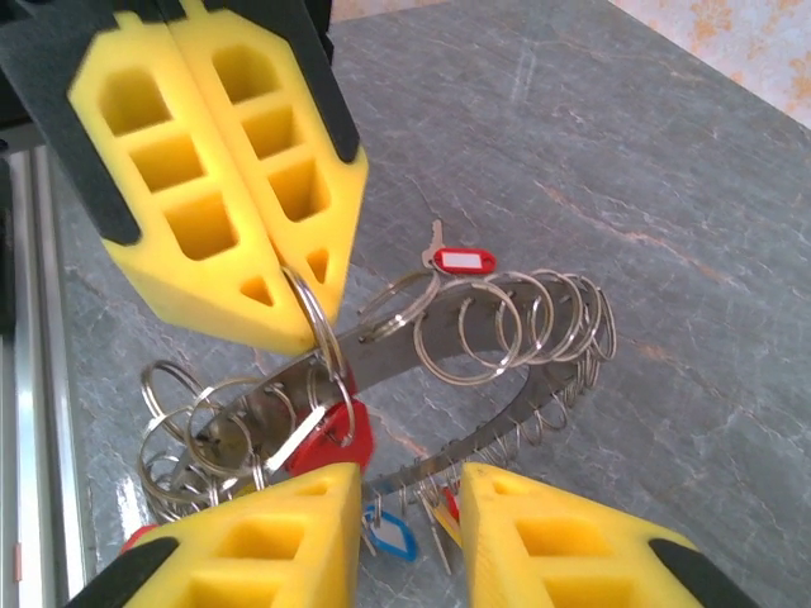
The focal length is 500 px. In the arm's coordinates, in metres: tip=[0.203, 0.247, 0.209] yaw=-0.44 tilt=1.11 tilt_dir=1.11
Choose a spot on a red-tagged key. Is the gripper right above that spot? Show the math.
Red-tagged key: at (451, 260)
Going straight down, the gripper lands at: (401, 607)
Offset right in the picture ~ 0.036 m
Offset up in the picture ~ 0.228 m
Picture right, in the arm's axes = (cos(yaw), sin(yaw)) = (cos(-0.44), sin(-0.44)) = (0.905, -0.426)
Picture up, in the arm's axes = (-sin(yaw), cos(yaw)) = (0.426, 0.905)
Move = offset right * picture right + offset up * picture up = 0.036 * (0.905, -0.426) + 0.228 * (0.426, 0.905) = (0.130, 0.191) m
Target = tip + move = (0.203, 0.247) + (0.130, 0.191) = (0.333, 0.438) m
Distance to move = sqrt(0.130**2 + 0.191**2) = 0.231 m
Lined up (within 0.02 m)? 0.231 >= 0.02, so no
